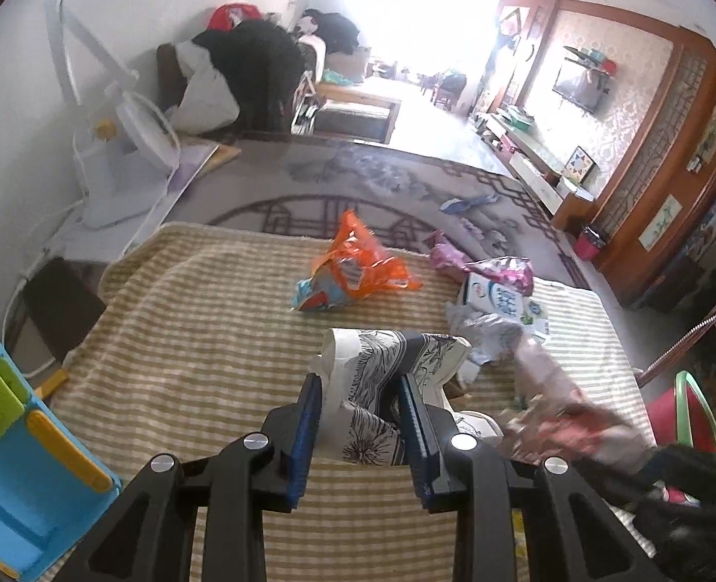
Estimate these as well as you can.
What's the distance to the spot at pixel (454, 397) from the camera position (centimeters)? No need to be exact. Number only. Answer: 26
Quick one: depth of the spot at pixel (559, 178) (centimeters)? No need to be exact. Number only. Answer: 223
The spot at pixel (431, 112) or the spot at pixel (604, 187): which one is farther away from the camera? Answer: spot at pixel (431, 112)
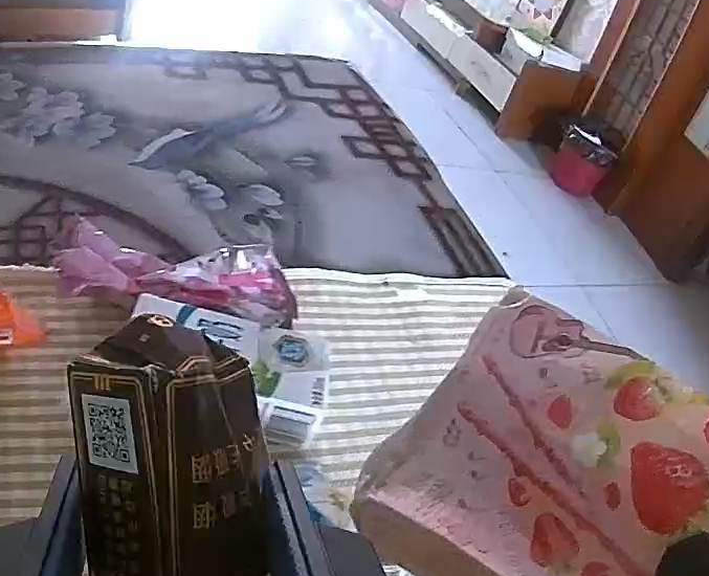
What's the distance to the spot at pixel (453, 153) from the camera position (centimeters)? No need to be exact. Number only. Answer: 240
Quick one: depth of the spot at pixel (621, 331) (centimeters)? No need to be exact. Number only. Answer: 197
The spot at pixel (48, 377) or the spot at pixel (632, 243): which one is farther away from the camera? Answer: spot at pixel (632, 243)
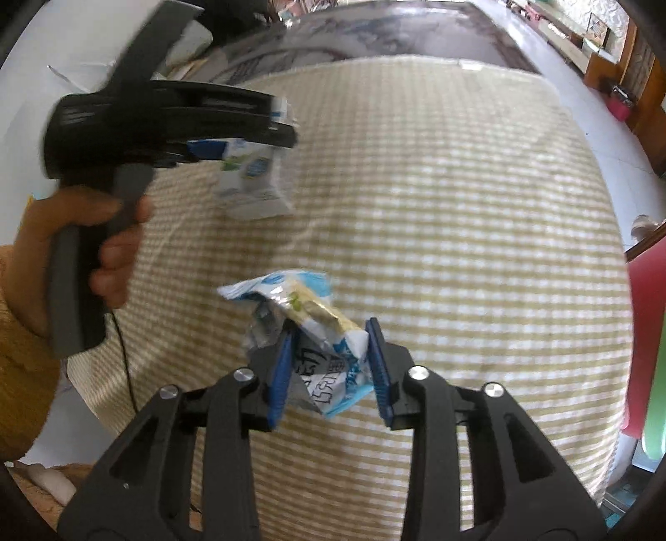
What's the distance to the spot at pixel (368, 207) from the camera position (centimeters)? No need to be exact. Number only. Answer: 18
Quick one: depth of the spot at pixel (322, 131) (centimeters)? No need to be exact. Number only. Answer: 22
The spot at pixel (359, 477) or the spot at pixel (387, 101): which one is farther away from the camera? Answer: spot at pixel (387, 101)
